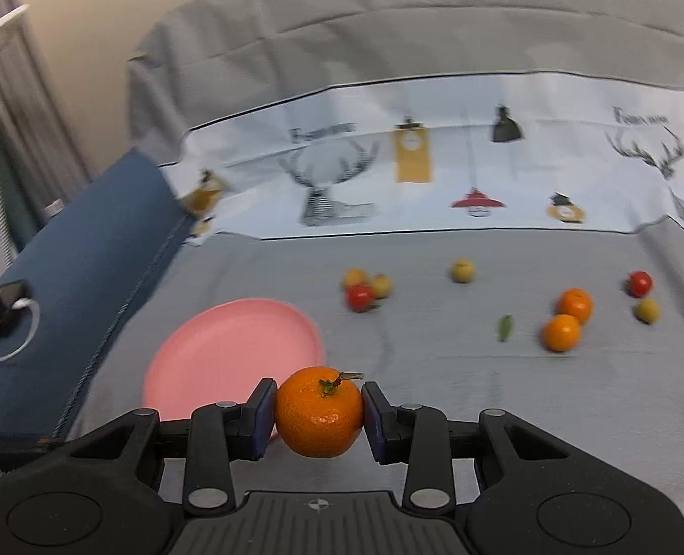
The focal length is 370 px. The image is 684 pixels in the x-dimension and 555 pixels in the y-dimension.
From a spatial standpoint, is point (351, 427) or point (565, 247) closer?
point (351, 427)

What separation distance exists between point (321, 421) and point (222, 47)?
68.3 centimetres

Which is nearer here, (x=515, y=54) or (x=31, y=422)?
(x=31, y=422)

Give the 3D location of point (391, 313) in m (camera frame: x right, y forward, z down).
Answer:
(0.055, 0.418, 0.040)

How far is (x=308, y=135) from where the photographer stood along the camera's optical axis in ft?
2.098

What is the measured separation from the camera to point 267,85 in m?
0.599

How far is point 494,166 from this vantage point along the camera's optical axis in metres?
0.573

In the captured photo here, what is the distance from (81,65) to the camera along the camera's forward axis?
73.0 cm

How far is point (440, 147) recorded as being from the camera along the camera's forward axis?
601 millimetres

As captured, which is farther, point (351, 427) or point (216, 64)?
point (216, 64)

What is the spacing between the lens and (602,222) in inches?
17.75

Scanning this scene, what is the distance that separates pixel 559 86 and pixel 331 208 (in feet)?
1.525

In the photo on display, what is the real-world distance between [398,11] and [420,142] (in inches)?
9.31

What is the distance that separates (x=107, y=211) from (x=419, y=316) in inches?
18.40

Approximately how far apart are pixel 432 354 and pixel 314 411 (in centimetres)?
27.0

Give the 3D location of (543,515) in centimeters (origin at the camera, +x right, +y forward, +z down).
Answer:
(3.4, 4.7, 3.9)

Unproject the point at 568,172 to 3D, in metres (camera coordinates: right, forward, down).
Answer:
(0.376, 0.527, -0.177)

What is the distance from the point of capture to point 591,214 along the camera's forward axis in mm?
468

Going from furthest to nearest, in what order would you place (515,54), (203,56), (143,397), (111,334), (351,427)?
(203,56) > (515,54) > (111,334) > (143,397) > (351,427)

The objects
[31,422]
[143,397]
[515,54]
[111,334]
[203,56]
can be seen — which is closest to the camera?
[31,422]

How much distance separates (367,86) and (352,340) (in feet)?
1.410

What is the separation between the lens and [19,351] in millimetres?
270

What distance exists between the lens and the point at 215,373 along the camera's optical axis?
389mm
